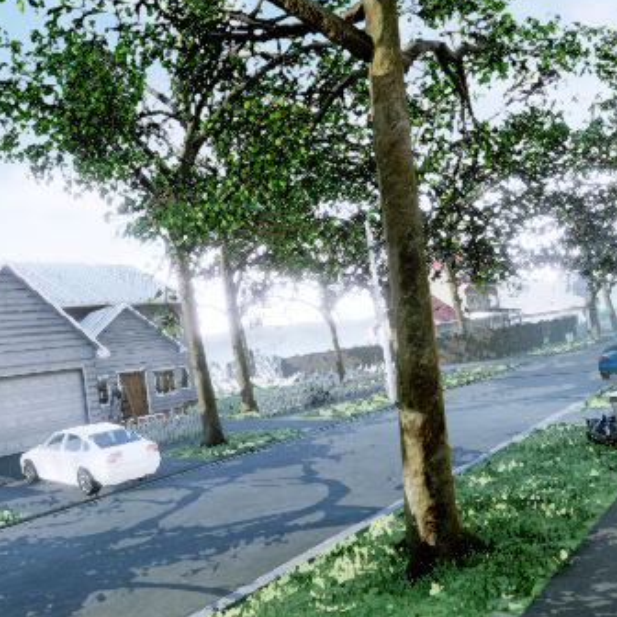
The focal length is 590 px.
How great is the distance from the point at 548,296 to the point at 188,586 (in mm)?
70052

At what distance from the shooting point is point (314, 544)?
818 cm

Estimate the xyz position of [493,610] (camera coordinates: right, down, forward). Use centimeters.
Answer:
(162, 274, 551)

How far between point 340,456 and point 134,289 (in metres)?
21.9

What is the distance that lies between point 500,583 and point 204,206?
673cm

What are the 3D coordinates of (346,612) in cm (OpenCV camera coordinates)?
(34, 300, 579)

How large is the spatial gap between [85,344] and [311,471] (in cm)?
1064

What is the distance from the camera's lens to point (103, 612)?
641 cm

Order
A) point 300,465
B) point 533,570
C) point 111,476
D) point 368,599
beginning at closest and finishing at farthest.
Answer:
1. point 368,599
2. point 533,570
3. point 111,476
4. point 300,465

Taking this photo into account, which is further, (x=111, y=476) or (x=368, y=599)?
(x=111, y=476)

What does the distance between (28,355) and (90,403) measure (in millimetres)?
2809

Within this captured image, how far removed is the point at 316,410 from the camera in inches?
967

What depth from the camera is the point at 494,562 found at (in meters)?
6.52

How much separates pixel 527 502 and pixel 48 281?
89.7 feet

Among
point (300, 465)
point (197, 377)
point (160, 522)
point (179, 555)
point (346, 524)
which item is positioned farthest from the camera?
point (197, 377)

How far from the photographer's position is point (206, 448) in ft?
57.1

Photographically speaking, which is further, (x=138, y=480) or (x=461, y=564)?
(x=138, y=480)

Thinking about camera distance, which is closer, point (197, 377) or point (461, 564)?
point (461, 564)

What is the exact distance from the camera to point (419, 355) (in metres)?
6.97

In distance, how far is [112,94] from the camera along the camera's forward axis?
1164 centimetres

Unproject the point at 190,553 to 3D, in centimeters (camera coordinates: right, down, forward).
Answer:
(-174, 355, 821)

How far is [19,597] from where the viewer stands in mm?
7064

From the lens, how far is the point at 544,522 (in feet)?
24.6
